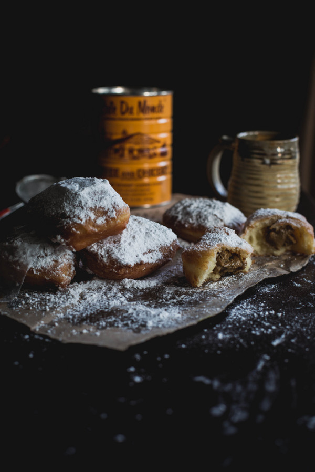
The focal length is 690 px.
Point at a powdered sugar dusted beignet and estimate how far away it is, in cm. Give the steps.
Location: (79, 211)
Opposite edges: (28, 213), (129, 210)
Apparent size = sqrt((129 - 28)**2 + (213 - 210)**2) = 101 px
Actual size ~ 9.6 cm
Distance = focal length * actual size / apparent size = 690 * 9.6 / 101 = 65.6 cm
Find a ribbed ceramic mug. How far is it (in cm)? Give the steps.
Location: (258, 170)
Opposite edges: (208, 163), (299, 177)
Apparent size = sqrt((299 - 208)**2 + (177 - 163)**2) = 92 px
Actual size ~ 11.1 cm
Distance = focal length * actual size / apparent size = 690 * 11.1 / 92 = 83.2 cm
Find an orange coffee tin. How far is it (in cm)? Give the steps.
Location: (137, 143)
Opposite edges: (129, 88), (145, 207)
Apparent size = sqrt((145 - 129)**2 + (207 - 88)**2) = 120 px
Actual size ~ 15.2 cm
Distance = focal length * actual size / apparent size = 690 * 15.2 / 120 = 87.4 cm
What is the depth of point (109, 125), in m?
0.86
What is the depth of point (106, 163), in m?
0.88
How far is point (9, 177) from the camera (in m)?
1.10
